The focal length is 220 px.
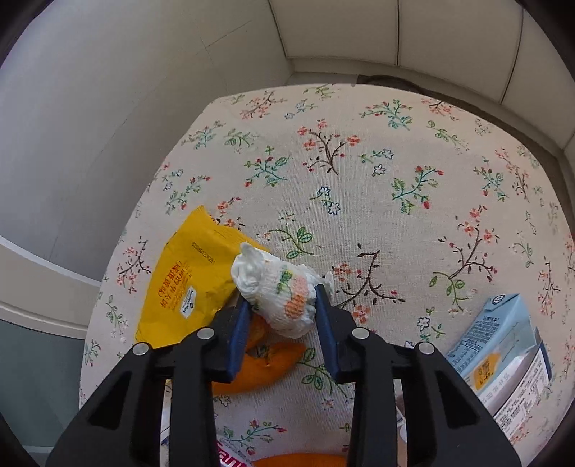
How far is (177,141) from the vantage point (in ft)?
1.254

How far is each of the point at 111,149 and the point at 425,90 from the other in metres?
0.876

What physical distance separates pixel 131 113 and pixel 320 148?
33.4cm

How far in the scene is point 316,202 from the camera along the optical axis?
0.496 feet

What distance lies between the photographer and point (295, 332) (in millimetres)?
106

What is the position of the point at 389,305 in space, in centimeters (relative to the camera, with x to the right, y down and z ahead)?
(6.2, 4.3, 11.8)

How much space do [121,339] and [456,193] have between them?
1.024 feet

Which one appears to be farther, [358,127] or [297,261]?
[358,127]

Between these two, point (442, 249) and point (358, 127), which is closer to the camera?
point (442, 249)

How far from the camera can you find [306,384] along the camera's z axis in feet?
0.371

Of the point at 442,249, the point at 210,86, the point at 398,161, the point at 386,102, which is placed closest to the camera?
the point at 442,249

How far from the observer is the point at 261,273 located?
3.91 inches

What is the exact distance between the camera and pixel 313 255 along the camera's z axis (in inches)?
5.47

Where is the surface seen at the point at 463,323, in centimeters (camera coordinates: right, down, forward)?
(11.5, 5.7, 10.1)

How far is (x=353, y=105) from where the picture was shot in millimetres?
176

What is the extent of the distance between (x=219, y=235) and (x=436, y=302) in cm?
15.1

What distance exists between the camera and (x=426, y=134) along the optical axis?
0.150 m

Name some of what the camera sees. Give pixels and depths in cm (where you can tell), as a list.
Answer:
- printed packet [525, 399]
- yellow snack wrapper [187, 280]: 14.2 cm
- light blue carton [500, 345]
- crumpled printed tissue [283, 287]: 9.9 cm
